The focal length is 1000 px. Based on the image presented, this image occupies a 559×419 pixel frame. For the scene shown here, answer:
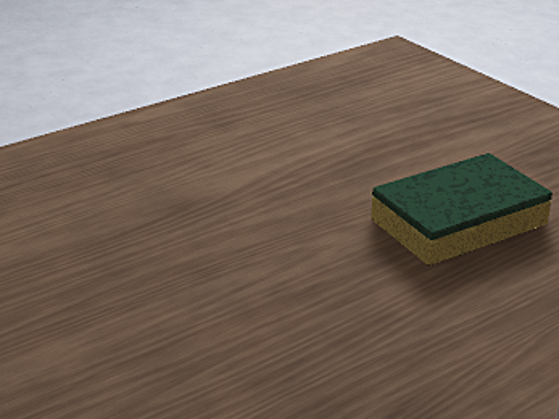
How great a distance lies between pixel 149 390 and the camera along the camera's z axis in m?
0.515

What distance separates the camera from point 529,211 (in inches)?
24.93

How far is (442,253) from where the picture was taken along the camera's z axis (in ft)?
1.998

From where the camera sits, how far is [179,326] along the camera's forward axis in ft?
1.839

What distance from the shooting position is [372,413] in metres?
0.501

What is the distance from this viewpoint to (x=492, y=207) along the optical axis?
24.49 inches

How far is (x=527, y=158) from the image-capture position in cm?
73.0

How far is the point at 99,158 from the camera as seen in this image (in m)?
0.730
